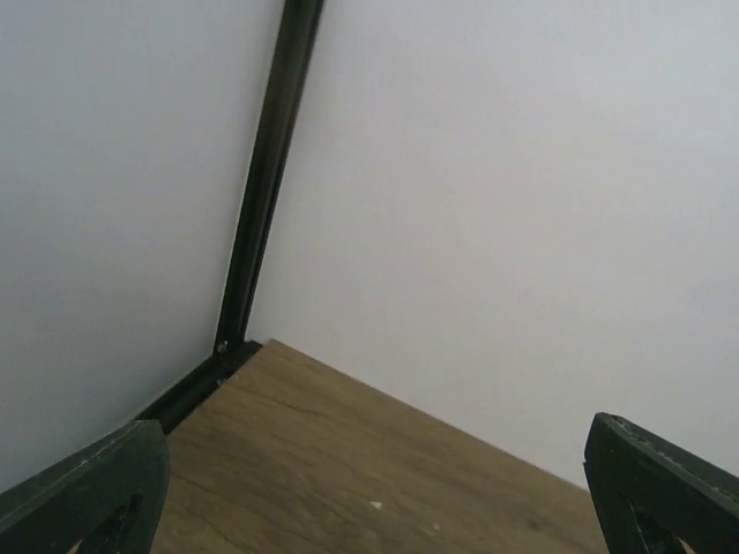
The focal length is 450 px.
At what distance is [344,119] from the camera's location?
494 mm

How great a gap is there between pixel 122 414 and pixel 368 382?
29.2 centimetres

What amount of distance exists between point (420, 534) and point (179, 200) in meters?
0.391

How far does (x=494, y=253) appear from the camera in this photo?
19.50 inches

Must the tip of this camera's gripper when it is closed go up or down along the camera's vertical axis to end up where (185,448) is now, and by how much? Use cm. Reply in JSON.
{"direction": "down", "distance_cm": 12.7}

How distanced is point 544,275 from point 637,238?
96mm

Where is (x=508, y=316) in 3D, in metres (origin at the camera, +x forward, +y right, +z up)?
(0.517, 0.154, -0.041)

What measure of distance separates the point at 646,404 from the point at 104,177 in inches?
22.54

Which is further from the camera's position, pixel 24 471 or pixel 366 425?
pixel 366 425

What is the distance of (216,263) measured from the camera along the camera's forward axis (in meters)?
0.540

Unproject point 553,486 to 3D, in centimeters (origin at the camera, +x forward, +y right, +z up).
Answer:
(54.2, 21.7, -24.8)

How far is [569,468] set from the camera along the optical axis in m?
0.561

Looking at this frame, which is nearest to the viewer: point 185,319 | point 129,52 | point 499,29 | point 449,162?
point 129,52

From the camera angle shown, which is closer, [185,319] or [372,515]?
[372,515]

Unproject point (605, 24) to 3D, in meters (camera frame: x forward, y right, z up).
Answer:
(0.392, 0.203, 0.225)

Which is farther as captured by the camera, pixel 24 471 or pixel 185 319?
pixel 185 319

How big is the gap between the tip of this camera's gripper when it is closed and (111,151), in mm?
319

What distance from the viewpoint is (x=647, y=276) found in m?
0.455

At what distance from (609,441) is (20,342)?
1.206 ft

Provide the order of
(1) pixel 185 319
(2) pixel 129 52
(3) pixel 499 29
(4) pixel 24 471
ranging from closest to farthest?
(2) pixel 129 52
(4) pixel 24 471
(3) pixel 499 29
(1) pixel 185 319

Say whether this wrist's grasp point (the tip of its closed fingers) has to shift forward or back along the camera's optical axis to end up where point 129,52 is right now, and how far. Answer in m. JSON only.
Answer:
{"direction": "forward", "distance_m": 0.205}

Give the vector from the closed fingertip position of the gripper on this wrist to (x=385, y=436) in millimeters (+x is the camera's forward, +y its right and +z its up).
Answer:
(434, 12, -148)

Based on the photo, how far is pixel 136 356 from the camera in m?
0.455

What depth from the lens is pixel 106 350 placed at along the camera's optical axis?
0.405m

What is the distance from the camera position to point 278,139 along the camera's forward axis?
1.635 feet

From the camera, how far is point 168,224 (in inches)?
16.39

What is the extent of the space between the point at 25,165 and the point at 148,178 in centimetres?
10.5
